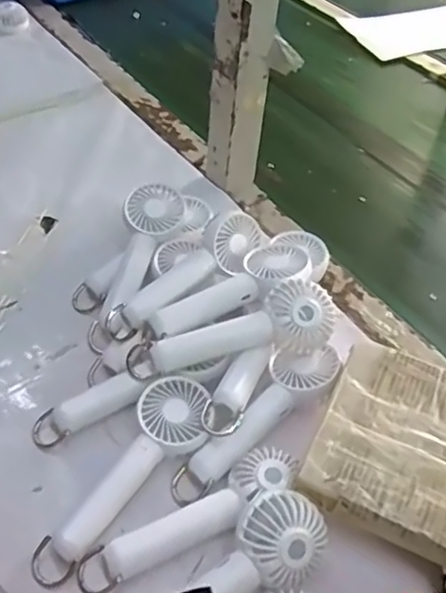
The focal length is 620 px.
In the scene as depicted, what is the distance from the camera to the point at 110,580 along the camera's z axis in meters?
0.40

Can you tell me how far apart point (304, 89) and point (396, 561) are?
2.095ft

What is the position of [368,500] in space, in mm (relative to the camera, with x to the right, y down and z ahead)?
(90, 127, 396)

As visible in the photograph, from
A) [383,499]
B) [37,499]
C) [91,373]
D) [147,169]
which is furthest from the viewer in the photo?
[147,169]

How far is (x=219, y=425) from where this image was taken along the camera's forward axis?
458mm

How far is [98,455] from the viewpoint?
45.9 centimetres

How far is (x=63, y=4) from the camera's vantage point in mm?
995

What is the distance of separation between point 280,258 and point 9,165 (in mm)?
358

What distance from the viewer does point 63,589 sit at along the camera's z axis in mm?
398

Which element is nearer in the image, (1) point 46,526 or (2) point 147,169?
(1) point 46,526

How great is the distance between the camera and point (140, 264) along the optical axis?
55.1cm

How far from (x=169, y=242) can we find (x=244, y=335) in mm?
132

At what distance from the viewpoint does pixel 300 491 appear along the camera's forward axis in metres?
0.42

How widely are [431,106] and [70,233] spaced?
22.45 inches

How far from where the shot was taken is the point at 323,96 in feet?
2.84

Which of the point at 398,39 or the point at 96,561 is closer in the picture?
the point at 96,561

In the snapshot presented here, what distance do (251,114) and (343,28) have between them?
0.48m

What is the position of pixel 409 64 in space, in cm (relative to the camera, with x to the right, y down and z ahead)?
(28.3, -35.3, 94.1)

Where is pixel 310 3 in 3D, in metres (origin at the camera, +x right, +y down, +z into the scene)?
(0.147, -0.496, 1.036)

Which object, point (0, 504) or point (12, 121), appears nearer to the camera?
point (0, 504)

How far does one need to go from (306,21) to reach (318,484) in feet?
2.73

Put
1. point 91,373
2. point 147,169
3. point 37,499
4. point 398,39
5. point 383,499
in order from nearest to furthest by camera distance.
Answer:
1. point 383,499
2. point 37,499
3. point 91,373
4. point 147,169
5. point 398,39

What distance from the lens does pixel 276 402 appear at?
474 mm
